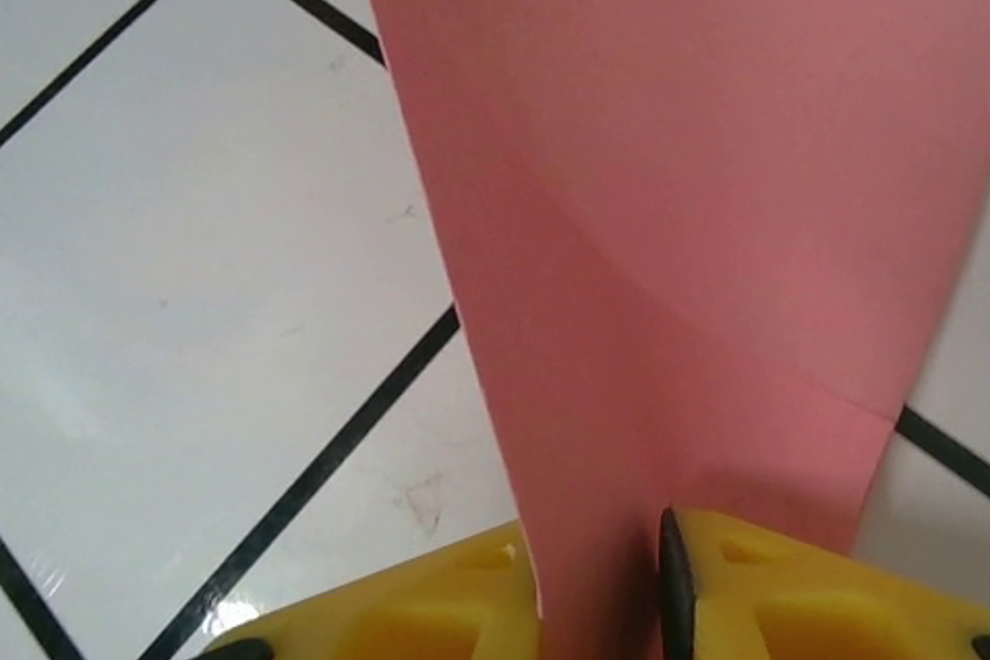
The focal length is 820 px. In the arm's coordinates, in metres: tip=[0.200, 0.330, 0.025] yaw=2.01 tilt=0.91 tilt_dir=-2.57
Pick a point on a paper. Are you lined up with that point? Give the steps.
Paper: at (709, 141)
Going straight down, the gripper lands at: (618, 556)
Error right in the image ≈ 0.015 m
Error up in the image ≈ 0.059 m
Image right, in the arm's axes = (cos(yaw), sin(yaw)) = (cos(2.01), sin(2.01)) = (-0.425, 0.905)
Image up, in the arm's axes = (-sin(yaw), cos(yaw)) = (-0.905, -0.425)
Move = error right × image right + error up × image up = 0.015 × (-0.425, 0.905) + 0.059 × (-0.905, -0.425) = (-0.060, -0.011) m
Goal = tip + move = (0.200, 0.330) + (-0.060, -0.011) = (0.140, 0.319) m
Distance to move = √((-0.060)² + (-0.011)²) = 0.061 m
Lined up (within 0.02 m)? 0.061 ≥ 0.02, so no
